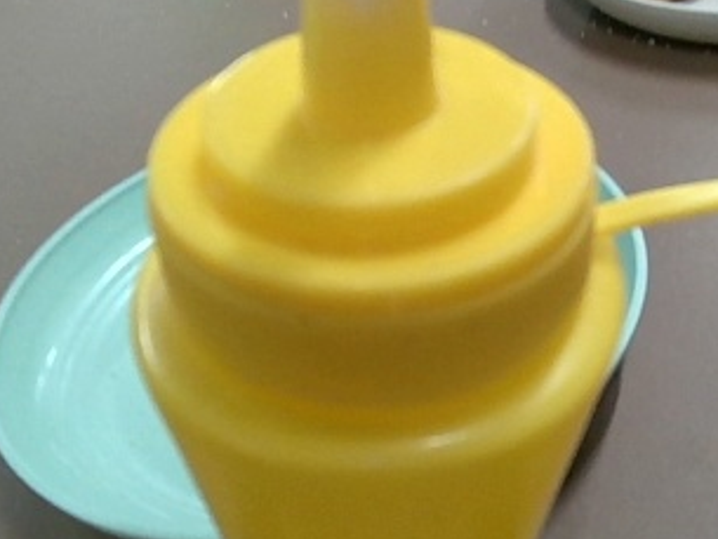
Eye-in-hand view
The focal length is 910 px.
Depth to pixel (43, 514), please.
a) 26 centimeters b) 54 centimeters c) 111 centimeters d) 13 centimeters
a
Estimate the distance from the camera to pixel (552, 158).
a) 14 centimeters b) 7 centimeters
b
Compared with pixel (116, 340), is pixel (533, 236) closer to the camera?
a) No b) Yes
b
Tell me how far into the scene pixel (92, 420) sits, measured from the camera.
a) 27 centimeters b) 74 centimeters c) 45 centimeters
a
